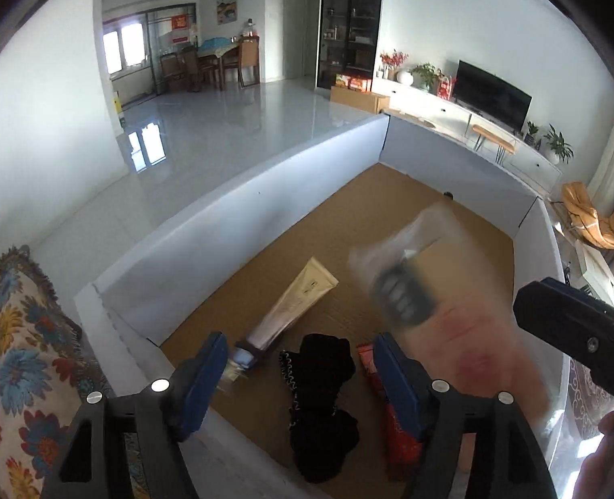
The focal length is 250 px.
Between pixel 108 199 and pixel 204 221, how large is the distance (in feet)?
5.684

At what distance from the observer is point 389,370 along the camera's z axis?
0.086m

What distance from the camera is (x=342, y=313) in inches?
8.42

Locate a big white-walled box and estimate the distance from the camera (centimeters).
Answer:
(224, 234), 20.5 centimeters

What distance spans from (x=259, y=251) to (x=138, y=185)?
65.42 inches

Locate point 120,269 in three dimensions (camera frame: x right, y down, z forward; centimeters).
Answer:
(-12.8, 1.1, 13.6)

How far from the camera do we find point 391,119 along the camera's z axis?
0.348m

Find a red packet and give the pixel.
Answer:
[401, 439]

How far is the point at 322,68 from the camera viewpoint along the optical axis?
263.2cm

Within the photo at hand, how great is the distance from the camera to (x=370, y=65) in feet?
7.445

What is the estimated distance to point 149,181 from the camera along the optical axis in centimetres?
143.2

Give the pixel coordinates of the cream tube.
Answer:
(292, 306)

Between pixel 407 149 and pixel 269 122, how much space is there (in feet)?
6.828

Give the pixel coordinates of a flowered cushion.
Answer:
(22, 375)

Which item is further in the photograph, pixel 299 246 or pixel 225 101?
pixel 225 101

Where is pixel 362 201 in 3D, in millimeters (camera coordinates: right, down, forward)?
(75, -65, 326)

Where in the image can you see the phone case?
(421, 298)

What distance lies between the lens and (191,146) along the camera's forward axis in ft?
5.820

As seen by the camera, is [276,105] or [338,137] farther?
[276,105]

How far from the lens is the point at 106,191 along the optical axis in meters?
1.356

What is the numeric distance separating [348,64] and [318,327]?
3.289 m

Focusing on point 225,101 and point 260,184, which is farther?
point 225,101
